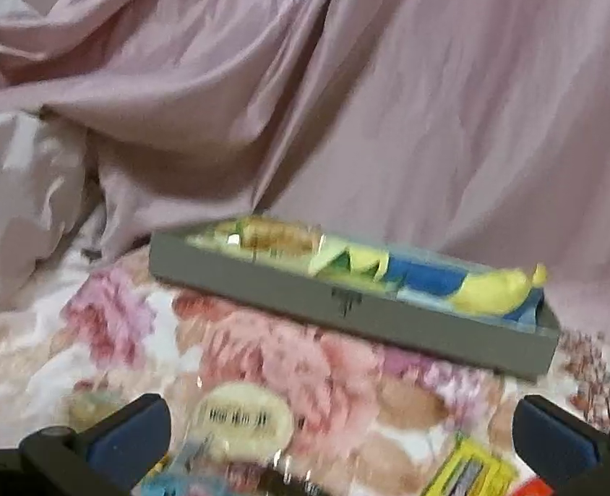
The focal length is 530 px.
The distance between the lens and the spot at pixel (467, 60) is 25 in.
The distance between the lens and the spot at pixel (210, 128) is 22 in.
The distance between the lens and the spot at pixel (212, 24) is 24 in.
